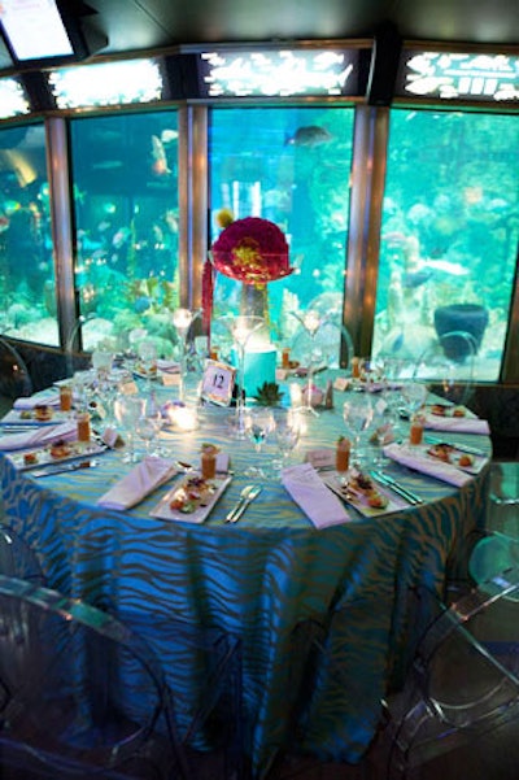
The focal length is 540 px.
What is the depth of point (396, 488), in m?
1.78
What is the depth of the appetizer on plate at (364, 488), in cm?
172.7
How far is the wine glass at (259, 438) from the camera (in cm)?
189.9
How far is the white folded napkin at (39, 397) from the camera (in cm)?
250.0
